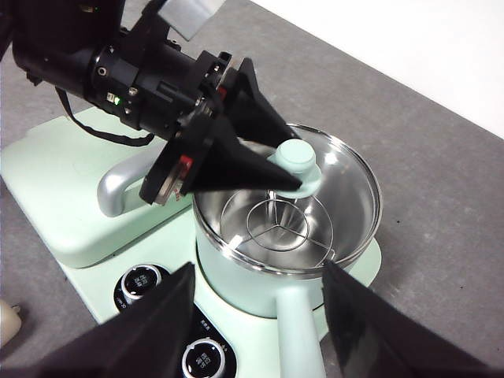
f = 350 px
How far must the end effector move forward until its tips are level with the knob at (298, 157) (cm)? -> approx. 15.3 centimetres
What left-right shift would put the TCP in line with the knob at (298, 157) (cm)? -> 3.0 centimetres to the right
